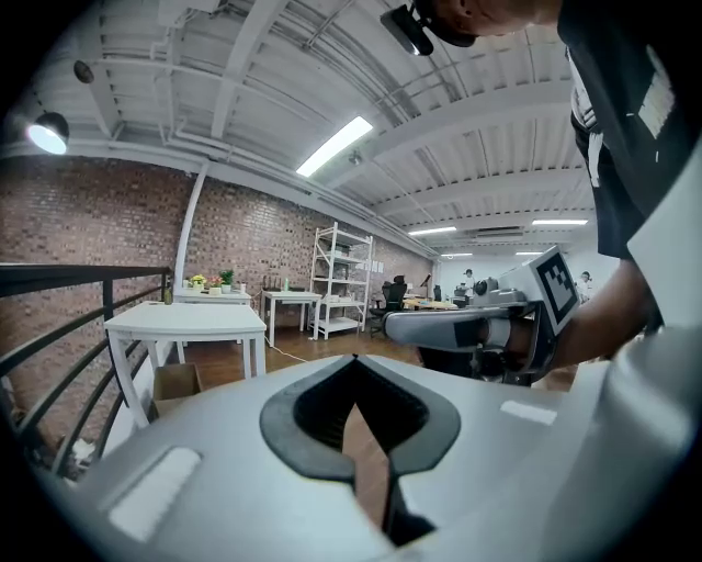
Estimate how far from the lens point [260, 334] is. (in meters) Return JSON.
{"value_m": 0.62}
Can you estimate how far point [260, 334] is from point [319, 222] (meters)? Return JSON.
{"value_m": 2.53}
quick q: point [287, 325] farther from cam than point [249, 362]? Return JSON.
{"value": true}
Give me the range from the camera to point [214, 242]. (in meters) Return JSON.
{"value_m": 1.77}
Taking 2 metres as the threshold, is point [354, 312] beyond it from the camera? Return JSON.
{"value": true}
